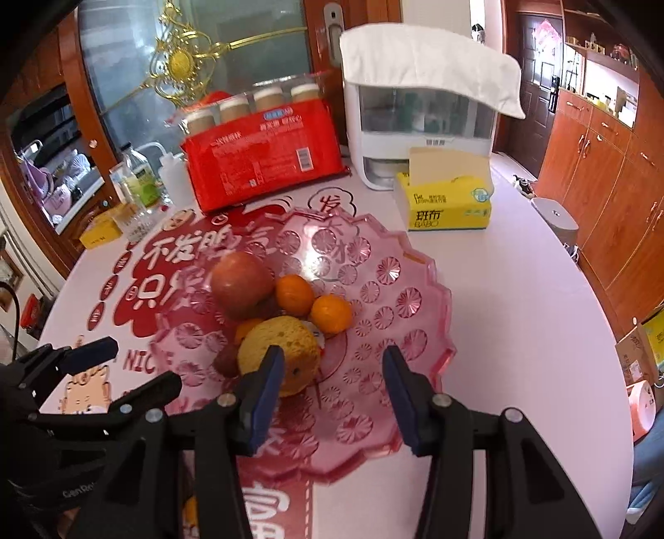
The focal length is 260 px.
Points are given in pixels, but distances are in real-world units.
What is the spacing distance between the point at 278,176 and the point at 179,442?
437mm

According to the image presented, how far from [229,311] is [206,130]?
33.2 cm

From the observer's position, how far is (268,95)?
1.137 ft

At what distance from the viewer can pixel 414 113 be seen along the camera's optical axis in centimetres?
30.9

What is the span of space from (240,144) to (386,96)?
0.252 m

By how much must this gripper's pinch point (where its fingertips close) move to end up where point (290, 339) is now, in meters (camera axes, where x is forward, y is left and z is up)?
(0.064, 0.034, -0.006)

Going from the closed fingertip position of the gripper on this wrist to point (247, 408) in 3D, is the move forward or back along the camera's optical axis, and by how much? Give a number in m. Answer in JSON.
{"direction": "back", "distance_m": 0.056}

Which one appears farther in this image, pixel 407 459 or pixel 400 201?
pixel 400 201

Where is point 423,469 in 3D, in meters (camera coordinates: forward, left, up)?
(0.168, -0.080, -0.162)

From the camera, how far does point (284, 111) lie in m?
0.358

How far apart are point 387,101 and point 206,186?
1.104 ft

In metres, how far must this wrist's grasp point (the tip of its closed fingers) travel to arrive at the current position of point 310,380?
0.097

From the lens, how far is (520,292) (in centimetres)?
26.6

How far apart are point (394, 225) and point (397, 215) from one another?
28 mm

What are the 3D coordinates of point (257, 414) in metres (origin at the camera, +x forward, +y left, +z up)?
(0.074, 0.025, -0.043)

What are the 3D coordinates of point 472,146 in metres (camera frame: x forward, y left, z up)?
(0.322, -0.226, 0.226)

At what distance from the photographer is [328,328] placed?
9.51 inches

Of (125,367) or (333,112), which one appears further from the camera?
(333,112)

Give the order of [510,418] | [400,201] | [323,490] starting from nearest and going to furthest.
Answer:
1. [510,418]
2. [323,490]
3. [400,201]

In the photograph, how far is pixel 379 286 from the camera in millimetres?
259

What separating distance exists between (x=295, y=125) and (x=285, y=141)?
36 millimetres

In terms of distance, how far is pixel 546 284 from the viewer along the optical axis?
0.267 m

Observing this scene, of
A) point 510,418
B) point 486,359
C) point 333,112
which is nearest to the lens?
point 510,418

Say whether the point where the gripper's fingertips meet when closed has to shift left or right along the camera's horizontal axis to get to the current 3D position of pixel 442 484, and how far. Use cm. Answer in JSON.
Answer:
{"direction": "right", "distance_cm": 2.6}

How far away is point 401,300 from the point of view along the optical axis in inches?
9.23

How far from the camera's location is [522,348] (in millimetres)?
222
